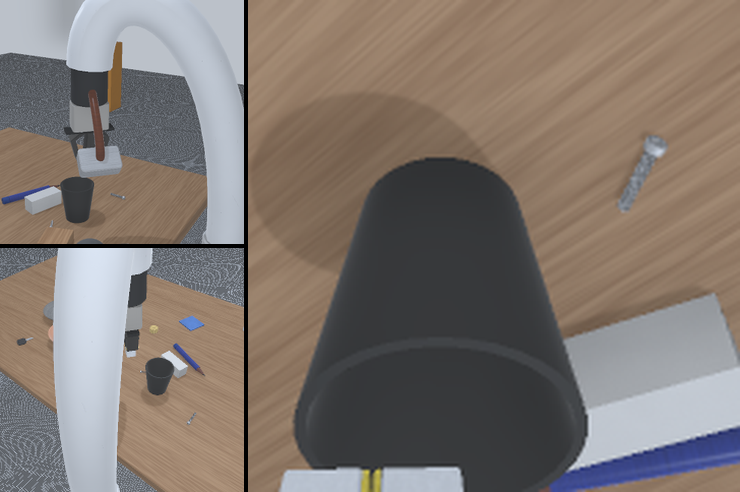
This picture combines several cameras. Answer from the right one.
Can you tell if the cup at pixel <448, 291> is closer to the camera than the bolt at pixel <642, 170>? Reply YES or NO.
YES.
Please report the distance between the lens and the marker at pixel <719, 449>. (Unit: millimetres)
325 mm.
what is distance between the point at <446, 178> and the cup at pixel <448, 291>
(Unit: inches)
2.0 in.
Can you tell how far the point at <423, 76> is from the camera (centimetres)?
22.4 cm.
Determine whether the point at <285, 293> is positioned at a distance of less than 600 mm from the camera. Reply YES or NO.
YES.
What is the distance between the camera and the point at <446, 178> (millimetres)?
234 mm.
